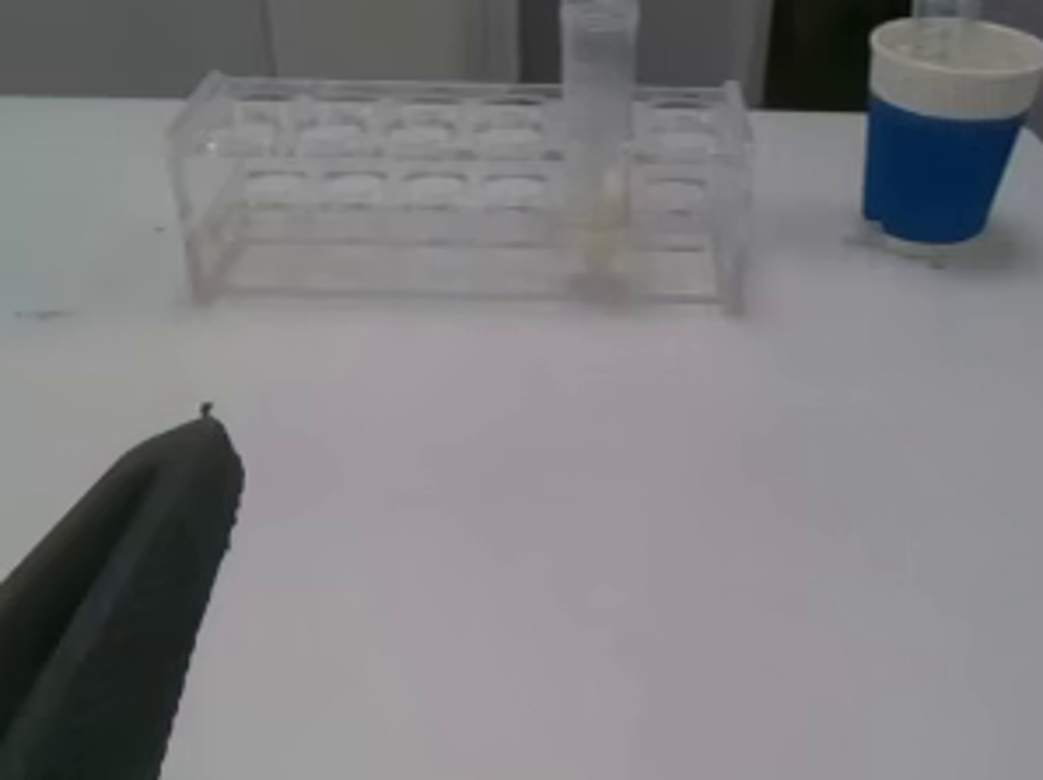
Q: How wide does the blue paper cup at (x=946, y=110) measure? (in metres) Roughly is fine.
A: Just about 0.06 m.
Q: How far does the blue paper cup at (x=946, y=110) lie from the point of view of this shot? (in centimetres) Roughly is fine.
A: Approximately 49 cm.
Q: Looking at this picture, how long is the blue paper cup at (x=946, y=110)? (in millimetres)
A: I'd guess 97 mm.
